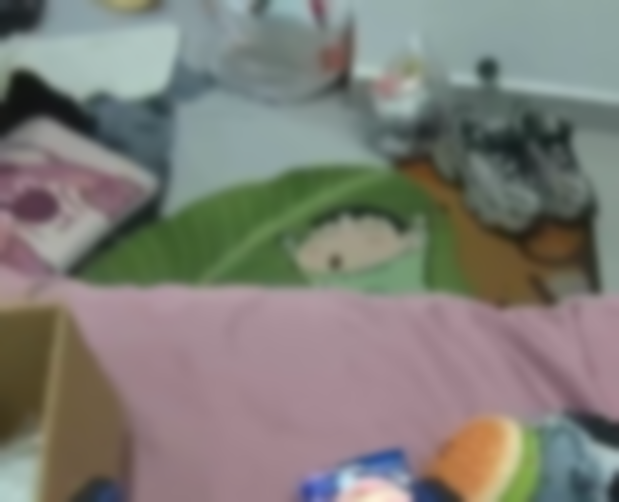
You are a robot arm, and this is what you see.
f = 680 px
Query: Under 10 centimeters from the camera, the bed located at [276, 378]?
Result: nope
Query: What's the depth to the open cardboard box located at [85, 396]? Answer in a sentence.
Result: In camera coordinates, the open cardboard box located at [85, 396] has a depth of 24.6 centimeters.
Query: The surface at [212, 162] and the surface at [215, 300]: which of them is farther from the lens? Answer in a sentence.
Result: Given the surface at [212, 162] and the surface at [215, 300], the farther one from the lens is the surface at [212, 162].
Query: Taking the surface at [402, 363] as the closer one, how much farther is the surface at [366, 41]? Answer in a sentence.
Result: From the viewpoint, the surface at [366, 41] is farther than the surface at [402, 363] by approximately 88.2 centimeters.
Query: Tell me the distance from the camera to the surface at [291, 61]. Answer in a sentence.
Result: Looking through the camera, the surface at [291, 61] is about 120.9 centimeters away.
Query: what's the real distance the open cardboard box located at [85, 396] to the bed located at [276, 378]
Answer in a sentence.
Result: Taking depth into account, the open cardboard box located at [85, 396] and the bed located at [276, 378] are 10.8 centimeters apart.
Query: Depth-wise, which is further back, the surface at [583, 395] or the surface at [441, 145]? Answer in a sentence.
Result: Between the surface at [441, 145] and the surface at [583, 395], the one that lies farther from the camera is the surface at [441, 145].
